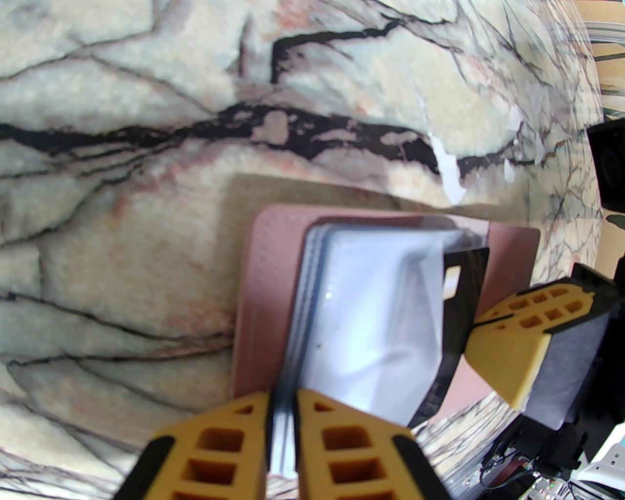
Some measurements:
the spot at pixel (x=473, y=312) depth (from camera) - 11 cm.
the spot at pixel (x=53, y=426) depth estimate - 6 cm.
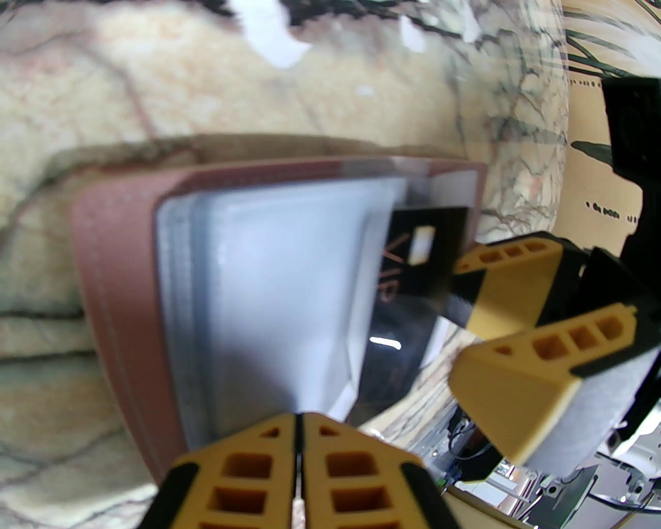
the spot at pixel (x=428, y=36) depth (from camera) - 9 cm.
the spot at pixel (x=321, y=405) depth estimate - 10 cm.
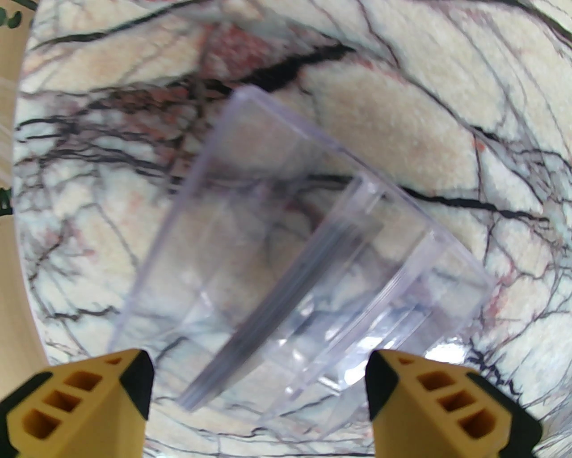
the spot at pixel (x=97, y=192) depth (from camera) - 15 cm.
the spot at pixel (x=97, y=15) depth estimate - 13 cm.
